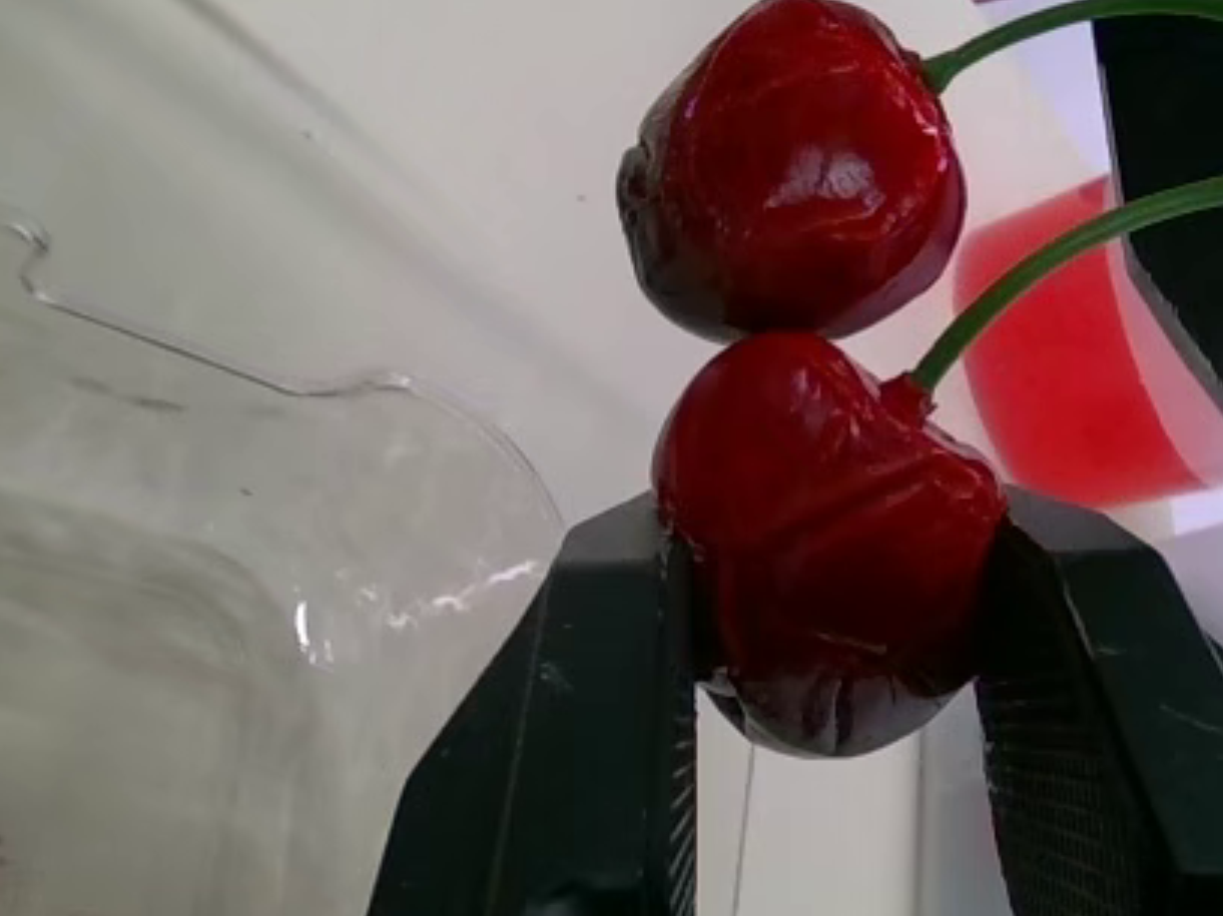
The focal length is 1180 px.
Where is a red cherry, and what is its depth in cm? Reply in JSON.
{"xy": [788, 181], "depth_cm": 8.9}
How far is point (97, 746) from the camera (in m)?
0.212
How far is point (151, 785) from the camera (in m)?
0.217
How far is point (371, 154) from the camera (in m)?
0.305
